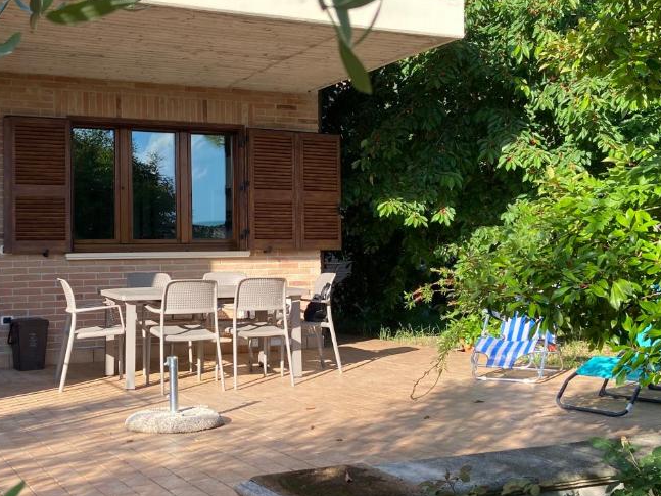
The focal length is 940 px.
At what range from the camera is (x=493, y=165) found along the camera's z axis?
411 inches

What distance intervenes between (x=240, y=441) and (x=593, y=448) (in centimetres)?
250

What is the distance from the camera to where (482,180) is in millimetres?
10557

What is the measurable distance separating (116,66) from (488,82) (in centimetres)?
428

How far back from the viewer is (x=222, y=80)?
8.87m

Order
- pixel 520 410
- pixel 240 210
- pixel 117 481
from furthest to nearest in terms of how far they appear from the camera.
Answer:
pixel 240 210, pixel 520 410, pixel 117 481

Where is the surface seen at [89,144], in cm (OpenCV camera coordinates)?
(-229, -98, 878)

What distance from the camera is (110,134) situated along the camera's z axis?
8892mm

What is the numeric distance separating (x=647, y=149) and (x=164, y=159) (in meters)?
6.49

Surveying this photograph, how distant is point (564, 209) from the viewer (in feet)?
10.1

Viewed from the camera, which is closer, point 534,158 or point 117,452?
point 117,452

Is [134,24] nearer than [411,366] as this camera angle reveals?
Yes

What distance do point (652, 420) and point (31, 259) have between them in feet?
17.7

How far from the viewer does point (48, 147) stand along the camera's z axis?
27.4 feet

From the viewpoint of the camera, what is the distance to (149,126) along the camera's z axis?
902 centimetres

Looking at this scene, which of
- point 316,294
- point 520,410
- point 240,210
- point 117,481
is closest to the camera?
point 117,481

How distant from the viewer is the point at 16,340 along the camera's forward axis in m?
8.06

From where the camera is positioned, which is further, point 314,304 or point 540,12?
point 540,12

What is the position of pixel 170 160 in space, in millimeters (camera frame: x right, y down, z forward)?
(-1596, -874, 9226)

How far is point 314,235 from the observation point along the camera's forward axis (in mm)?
9699

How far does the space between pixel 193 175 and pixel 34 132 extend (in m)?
1.71

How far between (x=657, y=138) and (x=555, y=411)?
14.7 feet

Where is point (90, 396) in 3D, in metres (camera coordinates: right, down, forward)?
(-1.77, 1.10, 6.84)
